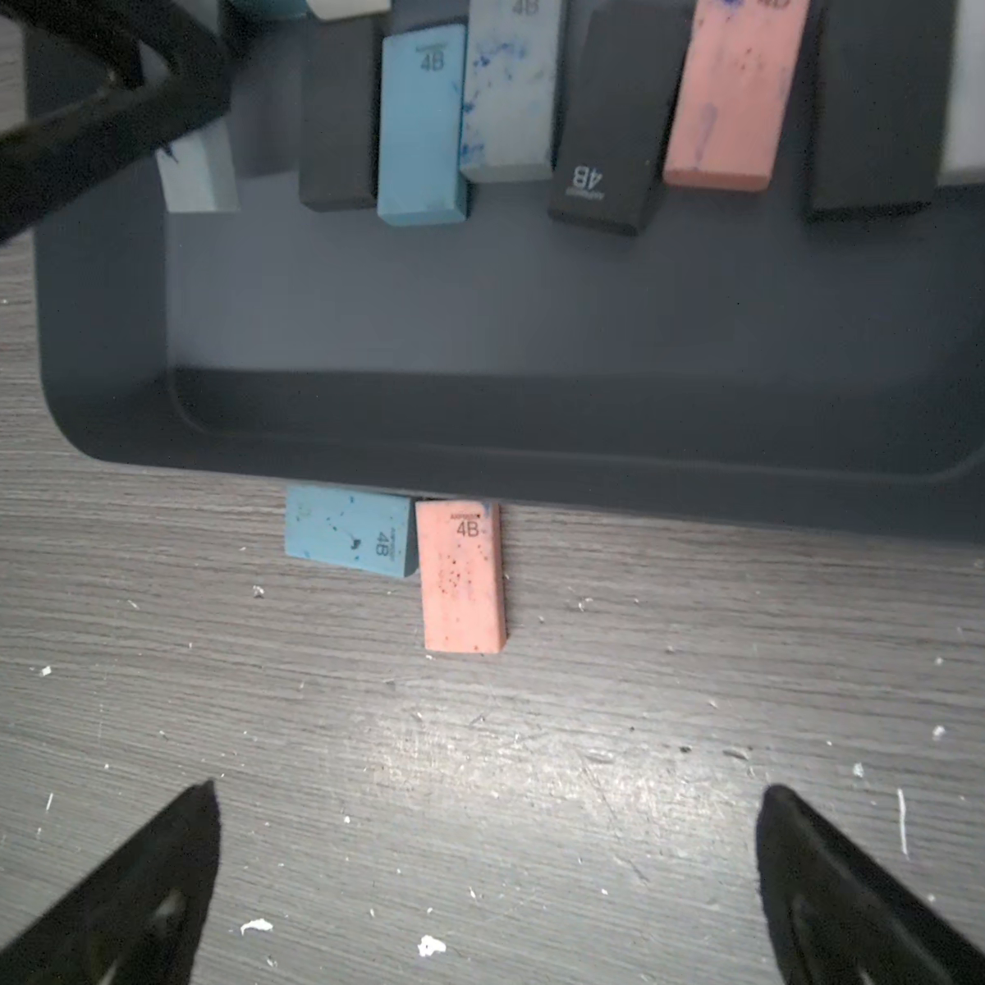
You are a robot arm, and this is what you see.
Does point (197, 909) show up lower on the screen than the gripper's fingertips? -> yes
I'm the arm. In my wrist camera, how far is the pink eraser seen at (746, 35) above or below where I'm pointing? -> up by 0.120 m
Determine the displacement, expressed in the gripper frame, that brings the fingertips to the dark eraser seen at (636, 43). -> right by 0.033 m, up by 0.121 m, forward by 0.107 m
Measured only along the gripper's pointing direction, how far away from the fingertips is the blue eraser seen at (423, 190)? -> 0.112 m
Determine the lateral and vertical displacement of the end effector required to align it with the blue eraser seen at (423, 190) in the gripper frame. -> left by 0.023 m, up by 0.090 m
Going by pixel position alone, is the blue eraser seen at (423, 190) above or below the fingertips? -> above
